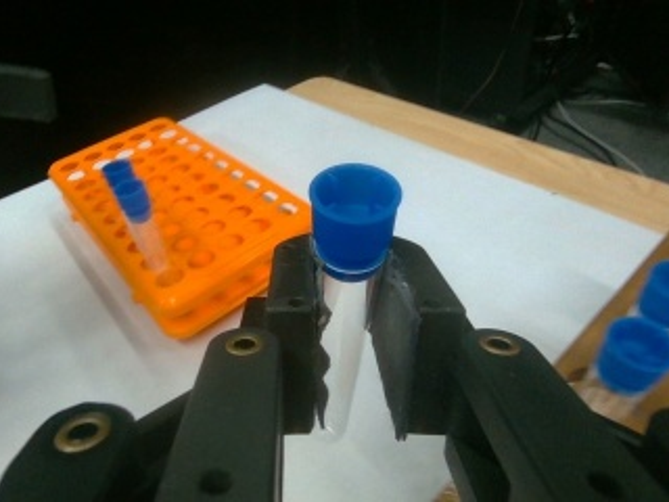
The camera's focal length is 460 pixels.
the blue-capped tube at pixel (354, 191) distance to camera: 2.8 in
grip width for the blue cap at pixel (640, 352): 0.8 in
depth reading for the blue cap at pixel (640, 352): 4.7 in
camera-to-orange rack distance: 12.6 in
